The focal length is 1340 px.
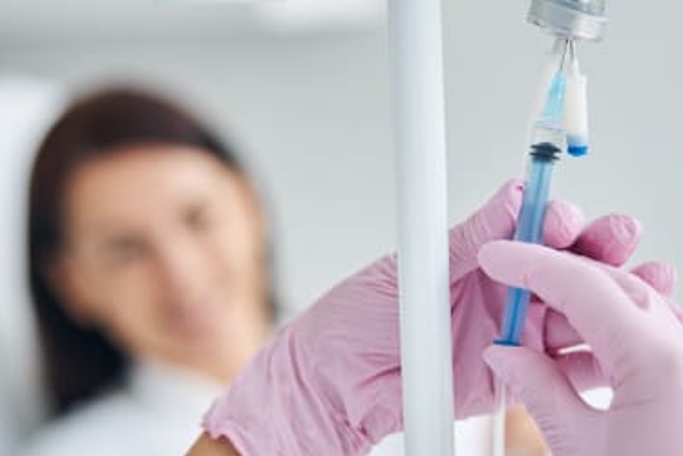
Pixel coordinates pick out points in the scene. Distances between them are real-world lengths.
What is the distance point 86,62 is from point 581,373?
1529 mm

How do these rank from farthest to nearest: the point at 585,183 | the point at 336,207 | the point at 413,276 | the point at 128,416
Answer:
the point at 336,207 > the point at 128,416 > the point at 585,183 > the point at 413,276

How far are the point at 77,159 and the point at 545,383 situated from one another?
110 centimetres

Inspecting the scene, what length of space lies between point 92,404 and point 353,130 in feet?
2.28

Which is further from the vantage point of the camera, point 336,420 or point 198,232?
point 198,232

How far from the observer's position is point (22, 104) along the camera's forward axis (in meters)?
1.97

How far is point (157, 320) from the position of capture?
1792 mm

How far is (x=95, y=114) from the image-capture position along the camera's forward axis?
5.98ft

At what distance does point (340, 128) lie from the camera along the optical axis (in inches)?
90.0

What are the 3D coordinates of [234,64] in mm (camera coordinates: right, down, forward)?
(-181, -277, 2299)

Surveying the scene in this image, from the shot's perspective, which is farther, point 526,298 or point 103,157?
point 103,157

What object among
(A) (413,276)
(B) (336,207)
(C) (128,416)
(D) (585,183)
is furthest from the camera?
(B) (336,207)

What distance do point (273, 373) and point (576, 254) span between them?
0.22 m

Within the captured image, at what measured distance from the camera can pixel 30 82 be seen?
2.08 m

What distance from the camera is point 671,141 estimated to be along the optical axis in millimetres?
1593

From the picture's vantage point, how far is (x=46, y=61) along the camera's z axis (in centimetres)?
226

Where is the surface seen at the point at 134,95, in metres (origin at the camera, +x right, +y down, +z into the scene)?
(-0.28, -0.18, 1.85)

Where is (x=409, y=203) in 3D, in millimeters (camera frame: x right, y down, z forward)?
(40, -14, 793)

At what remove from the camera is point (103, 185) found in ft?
5.92

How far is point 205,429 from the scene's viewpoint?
0.90 m

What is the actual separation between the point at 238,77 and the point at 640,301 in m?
1.56

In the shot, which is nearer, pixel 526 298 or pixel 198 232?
pixel 526 298

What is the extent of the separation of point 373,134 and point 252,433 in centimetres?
141
